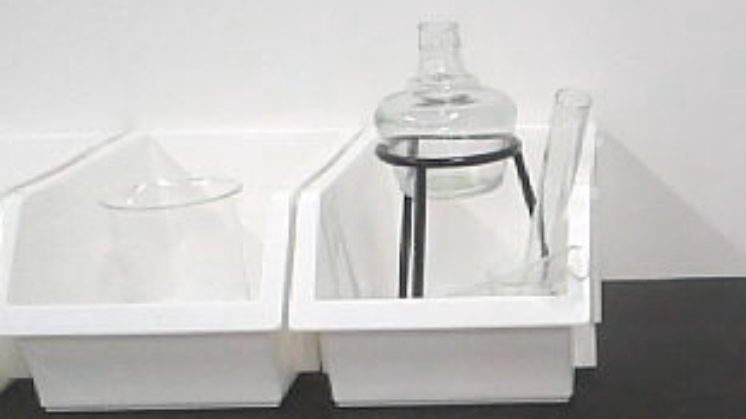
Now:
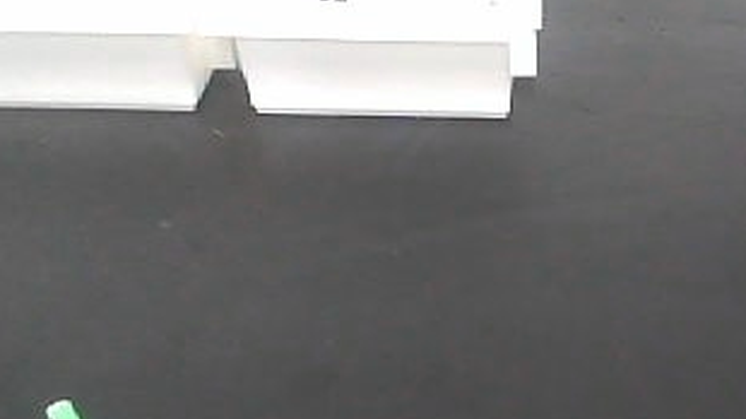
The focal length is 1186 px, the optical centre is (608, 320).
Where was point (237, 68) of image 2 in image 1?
[320, 370]
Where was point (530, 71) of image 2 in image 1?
[590, 362]
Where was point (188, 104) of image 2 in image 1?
[275, 401]
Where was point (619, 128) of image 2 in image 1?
[677, 408]
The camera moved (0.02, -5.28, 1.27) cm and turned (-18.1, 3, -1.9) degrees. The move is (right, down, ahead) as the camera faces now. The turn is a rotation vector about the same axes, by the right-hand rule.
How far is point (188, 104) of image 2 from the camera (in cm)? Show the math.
In image 1: (275, 401)
Lens distortion: small
Corrected for the turn = (275, 401) rotated by (18.1, -3, 1.9) degrees = (199, 5)
Disparity in y = 5 − 104 = -99 px
Pixels from centre = 5 − 320 = -315 px
Depth = (focal length × move down − pixels from centre × move ahead) ÷ disparity = (1186 × (-5.28) − (-315) × 1.27) ÷ (-99) = (-6262.08 − (-400.05)) ÷ (-99) = -5862.03 ÷ (-99) = 59.2 cm
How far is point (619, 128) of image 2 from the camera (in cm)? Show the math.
In image 1: (677, 408)
Lens distortion: small
Corrected for the turn = (677, 408) rotated by (18.1, -3, 1.9) degrees = (619, 29)
Disparity in y = 29 − 128 = -99 px
Pixels from centre = 29 − 320 = -291 px
Depth = (focal length × move down − pixels from centre × move ahead) ÷ disparity = (1186 × (-5.28) − (-291) × 1.27) ÷ (-99) = (-6262.08 − (-369.57)) ÷ (-99) = -5892.51 ÷ (-99) = 59.5 cm
